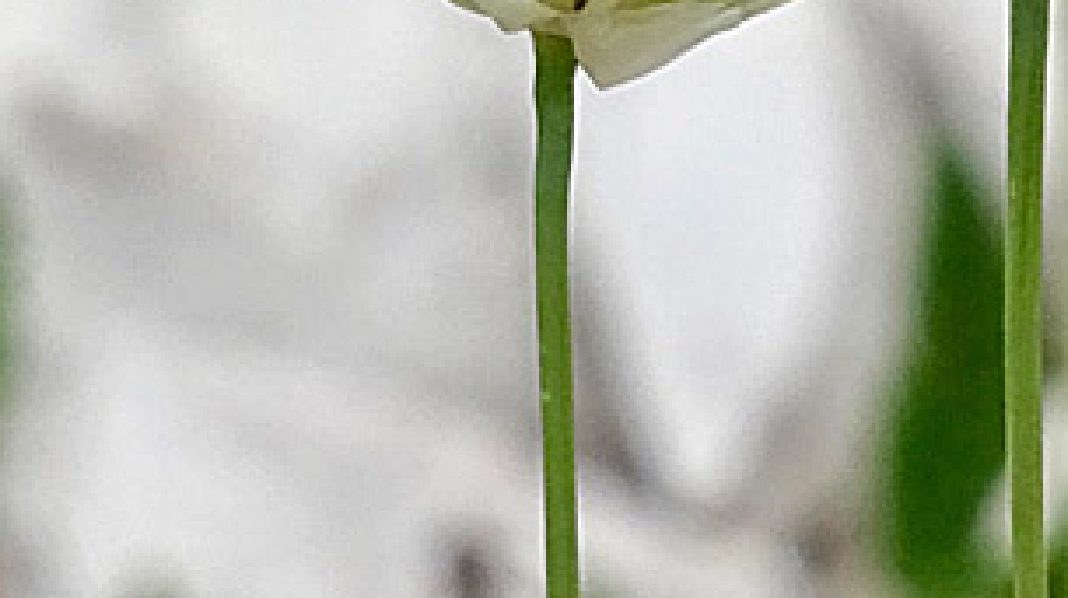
the spot at (663, 260) vs the green foliage at pixel (947, 393) closest = The green foliage at pixel (947, 393)
the green foliage at pixel (947, 393) / the white rock at pixel (754, 253) distance = 53 millimetres
the white rock at pixel (754, 253) z-depth = 322 millimetres
the spot at (292, 183) depth = 332 millimetres
depth at the spot at (8, 64) = 331 millimetres
